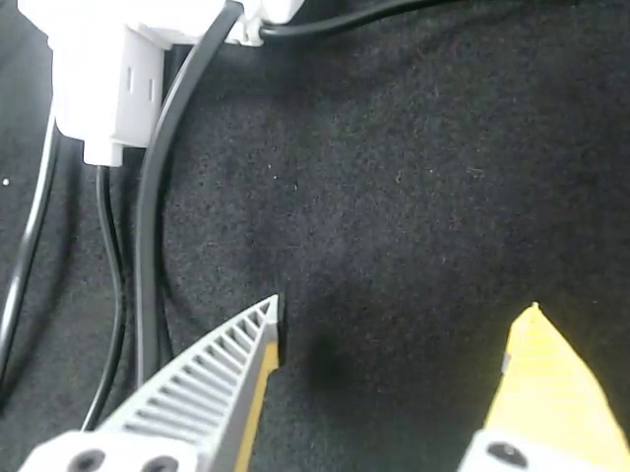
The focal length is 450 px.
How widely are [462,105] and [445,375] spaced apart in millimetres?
84

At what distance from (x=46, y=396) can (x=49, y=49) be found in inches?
4.75

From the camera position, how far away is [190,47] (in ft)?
0.503

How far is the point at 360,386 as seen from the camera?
13.6 centimetres

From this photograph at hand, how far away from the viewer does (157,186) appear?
15.0cm

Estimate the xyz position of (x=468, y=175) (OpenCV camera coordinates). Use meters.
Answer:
(0.051, -0.017, 0.140)

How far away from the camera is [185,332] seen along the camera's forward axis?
0.144m

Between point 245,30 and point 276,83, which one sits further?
point 276,83

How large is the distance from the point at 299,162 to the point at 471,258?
61 mm

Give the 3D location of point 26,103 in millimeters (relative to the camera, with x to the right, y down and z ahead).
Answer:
(-99, -45, 160)

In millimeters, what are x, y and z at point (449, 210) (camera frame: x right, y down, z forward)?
(45, -6, 139)

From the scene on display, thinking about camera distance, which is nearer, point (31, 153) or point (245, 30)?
point (245, 30)

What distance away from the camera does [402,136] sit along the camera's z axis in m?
0.144

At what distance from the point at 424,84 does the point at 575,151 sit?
1.98 inches

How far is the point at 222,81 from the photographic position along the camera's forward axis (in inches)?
6.00

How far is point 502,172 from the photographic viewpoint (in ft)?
0.456

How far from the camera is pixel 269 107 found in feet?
0.490

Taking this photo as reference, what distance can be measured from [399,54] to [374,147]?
0.105 ft

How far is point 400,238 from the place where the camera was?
0.459 feet

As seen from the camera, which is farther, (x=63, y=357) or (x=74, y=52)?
(x=63, y=357)

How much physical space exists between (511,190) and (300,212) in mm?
65
